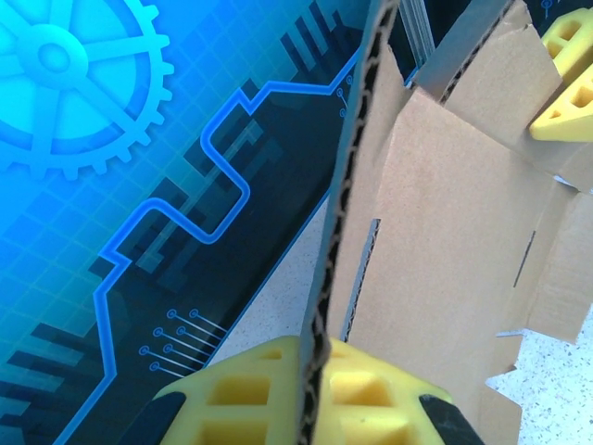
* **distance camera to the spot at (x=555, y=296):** 0.378 metres
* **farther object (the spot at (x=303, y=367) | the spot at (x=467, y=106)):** the spot at (x=467, y=106)
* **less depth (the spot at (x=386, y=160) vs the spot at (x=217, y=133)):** the spot at (x=386, y=160)
